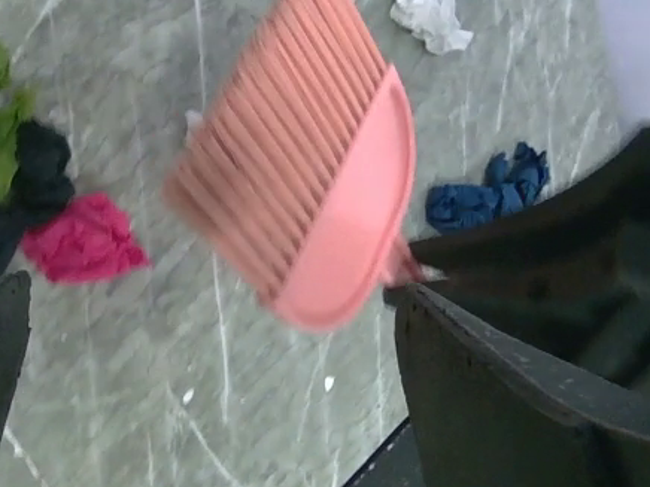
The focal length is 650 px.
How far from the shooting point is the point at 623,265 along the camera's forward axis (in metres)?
0.204

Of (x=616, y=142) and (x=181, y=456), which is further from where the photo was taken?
(x=616, y=142)

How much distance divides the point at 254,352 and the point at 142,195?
11.8 cm

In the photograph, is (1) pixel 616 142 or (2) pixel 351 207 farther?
(1) pixel 616 142

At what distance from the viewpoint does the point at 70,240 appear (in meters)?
0.266

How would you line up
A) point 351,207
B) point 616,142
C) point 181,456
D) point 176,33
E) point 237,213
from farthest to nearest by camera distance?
point 616,142
point 181,456
point 176,33
point 351,207
point 237,213

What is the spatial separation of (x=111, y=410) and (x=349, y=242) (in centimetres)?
15.5

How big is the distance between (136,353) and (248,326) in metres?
0.071

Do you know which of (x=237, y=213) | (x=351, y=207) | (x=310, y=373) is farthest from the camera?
(x=310, y=373)

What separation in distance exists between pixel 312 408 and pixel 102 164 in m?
0.208

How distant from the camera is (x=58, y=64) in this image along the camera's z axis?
0.278 meters

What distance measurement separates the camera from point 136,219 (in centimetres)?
31.4

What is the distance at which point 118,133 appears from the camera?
302 mm

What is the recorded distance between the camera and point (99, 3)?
0.287m

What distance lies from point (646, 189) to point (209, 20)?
221 millimetres

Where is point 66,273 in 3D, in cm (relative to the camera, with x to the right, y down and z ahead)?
(-11.2, 1.3, 26.7)

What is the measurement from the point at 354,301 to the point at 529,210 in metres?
0.076

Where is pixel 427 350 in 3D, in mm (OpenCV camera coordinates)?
(18, 20, 124)

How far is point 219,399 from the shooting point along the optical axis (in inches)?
14.27

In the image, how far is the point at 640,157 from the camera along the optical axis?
22.0 cm

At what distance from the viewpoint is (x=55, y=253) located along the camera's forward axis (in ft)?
0.880

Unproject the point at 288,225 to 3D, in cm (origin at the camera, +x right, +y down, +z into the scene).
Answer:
(-1.4, -0.6, 22.9)

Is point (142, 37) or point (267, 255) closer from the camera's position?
point (267, 255)
